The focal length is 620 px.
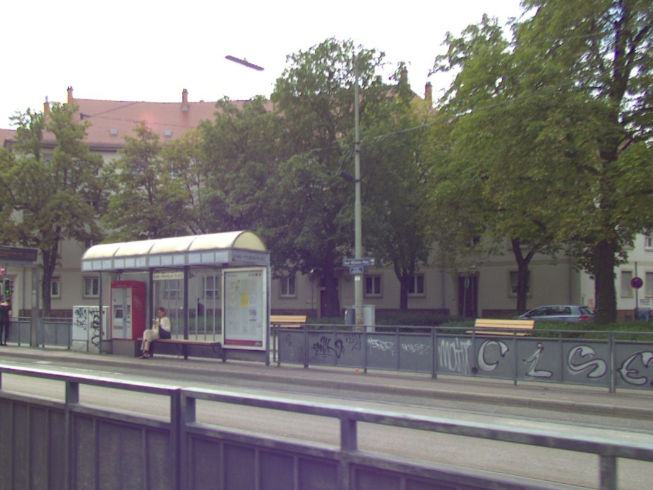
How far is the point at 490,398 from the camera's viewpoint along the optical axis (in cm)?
934

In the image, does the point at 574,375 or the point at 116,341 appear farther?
the point at 116,341

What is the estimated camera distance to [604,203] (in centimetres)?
2054

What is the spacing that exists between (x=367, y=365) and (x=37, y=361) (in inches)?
342

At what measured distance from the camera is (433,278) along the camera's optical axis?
146ft

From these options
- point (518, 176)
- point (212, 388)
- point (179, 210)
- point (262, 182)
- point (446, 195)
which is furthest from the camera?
point (179, 210)

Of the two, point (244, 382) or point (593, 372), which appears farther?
point (244, 382)

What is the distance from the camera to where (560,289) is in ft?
134

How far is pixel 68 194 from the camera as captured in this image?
3763 centimetres

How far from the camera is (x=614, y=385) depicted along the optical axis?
10.5 metres

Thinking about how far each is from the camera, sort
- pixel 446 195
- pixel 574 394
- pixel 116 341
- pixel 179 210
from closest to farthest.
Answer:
pixel 574 394 → pixel 116 341 → pixel 446 195 → pixel 179 210

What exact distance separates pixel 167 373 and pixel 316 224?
588 inches

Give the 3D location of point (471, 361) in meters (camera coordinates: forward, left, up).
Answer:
(11.59, -2.55, -2.05)

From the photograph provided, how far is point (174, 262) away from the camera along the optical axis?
13767 mm

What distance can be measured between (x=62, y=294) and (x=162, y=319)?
3245 cm

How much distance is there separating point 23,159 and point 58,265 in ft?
25.8

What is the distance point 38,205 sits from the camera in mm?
38428

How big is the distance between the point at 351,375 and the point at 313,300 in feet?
114

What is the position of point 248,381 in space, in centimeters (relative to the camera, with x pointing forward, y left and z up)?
(1136, 146, -247)

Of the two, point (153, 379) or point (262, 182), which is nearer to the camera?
point (153, 379)

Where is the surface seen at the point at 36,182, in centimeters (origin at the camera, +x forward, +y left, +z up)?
(3569, 1766, 384)

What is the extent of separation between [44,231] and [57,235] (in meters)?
1.30

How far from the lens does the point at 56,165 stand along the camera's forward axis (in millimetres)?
38014
